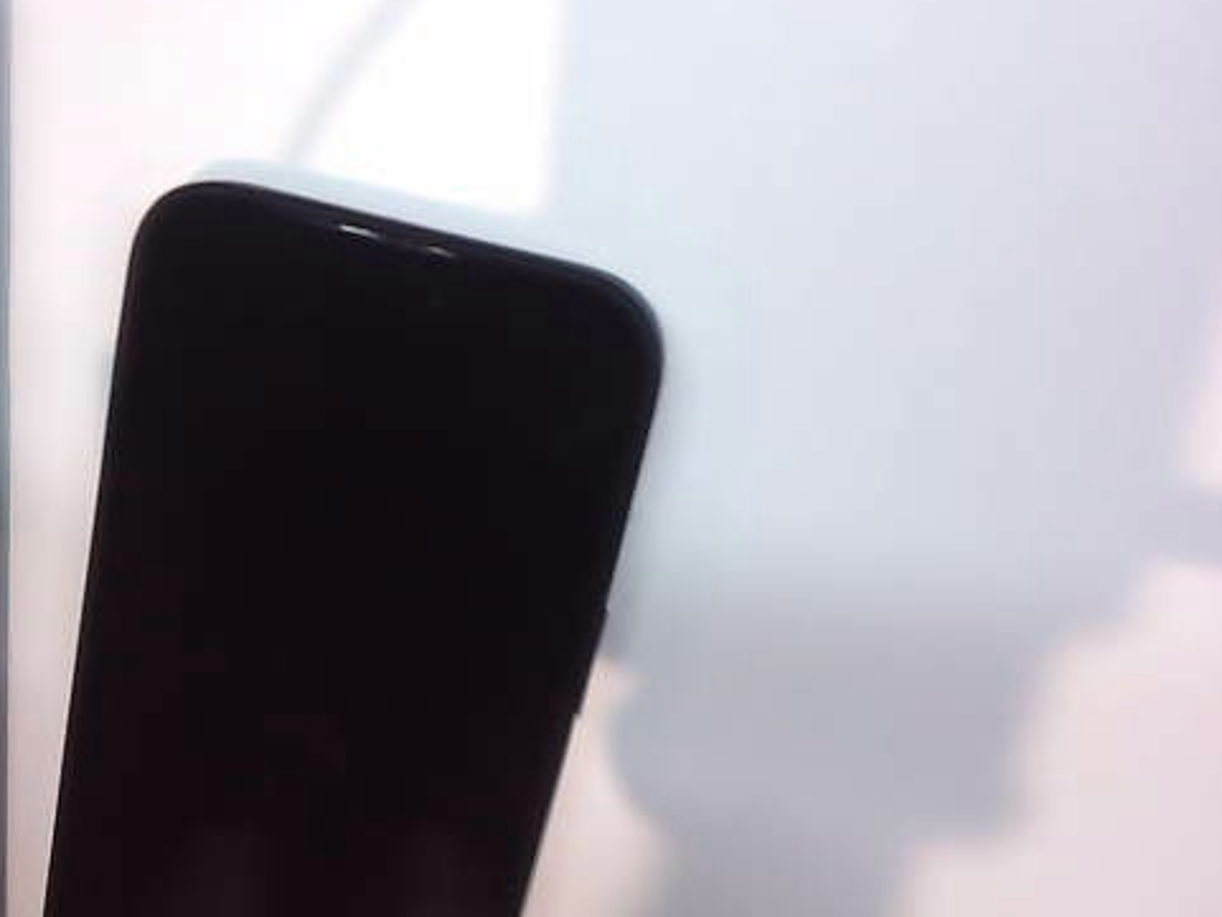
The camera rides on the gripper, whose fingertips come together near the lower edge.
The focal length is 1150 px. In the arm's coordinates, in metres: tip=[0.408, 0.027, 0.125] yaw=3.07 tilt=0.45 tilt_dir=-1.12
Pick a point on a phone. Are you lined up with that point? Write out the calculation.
Phone: pixel (351, 608)
Spot straight below the gripper: (516, 592)
Error right in the image: about -0.027 m
Error up in the image: about -0.006 m
Image right, in the arm's axes = (cos(yaw), sin(yaw)) = (cos(3.07), sin(3.07)) = (-0.997, 0.072)
Image up, in the arm's axes = (-sin(yaw), cos(yaw)) = (-0.072, -0.997)
Move = error right * image right + error up * image up = -0.027 * (-0.997, 0.072) + (-0.006) * (-0.072, -0.997) = (0.027, 0.004) m
Target = tip + move = (0.408, 0.027) + (0.027, 0.004) = (0.435, 0.031) m
Distance to move = sqrt(0.027^2 + 0.004^2) = 0.027 m
Lined up (within 0.02 m)? 0.027 >= 0.02, so no
